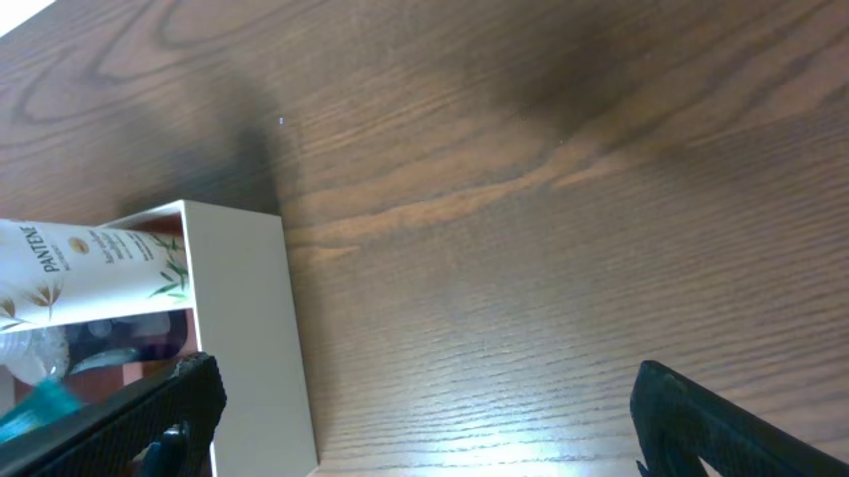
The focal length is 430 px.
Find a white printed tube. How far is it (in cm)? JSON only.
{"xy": [84, 273], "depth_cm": 21.3}
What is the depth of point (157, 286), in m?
0.247
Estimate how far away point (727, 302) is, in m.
0.234
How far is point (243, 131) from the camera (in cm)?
35.3
